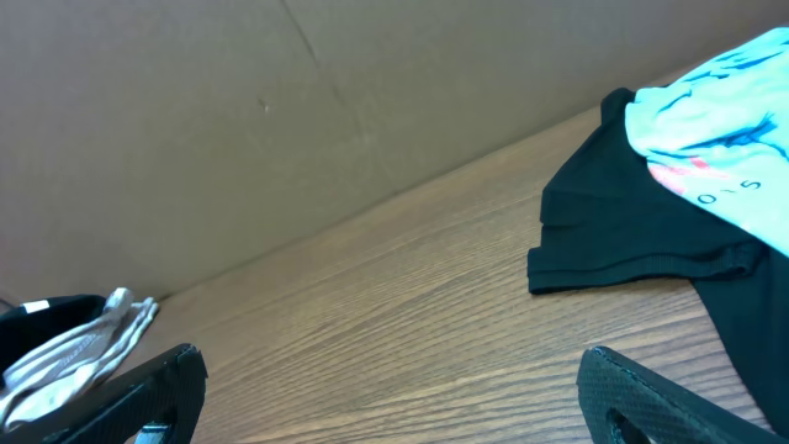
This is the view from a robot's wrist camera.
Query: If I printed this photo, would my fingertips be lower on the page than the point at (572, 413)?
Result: no
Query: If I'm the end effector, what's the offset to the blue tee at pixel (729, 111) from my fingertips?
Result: 29.5 cm to the right, then 1.4 cm up, then 28.7 cm forward
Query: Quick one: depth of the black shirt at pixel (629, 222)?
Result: 33.0 cm
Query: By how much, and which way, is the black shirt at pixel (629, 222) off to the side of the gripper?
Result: 19.6 cm to the right
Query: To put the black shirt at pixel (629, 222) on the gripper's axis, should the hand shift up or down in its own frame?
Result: down
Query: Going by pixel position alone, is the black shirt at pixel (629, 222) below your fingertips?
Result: no
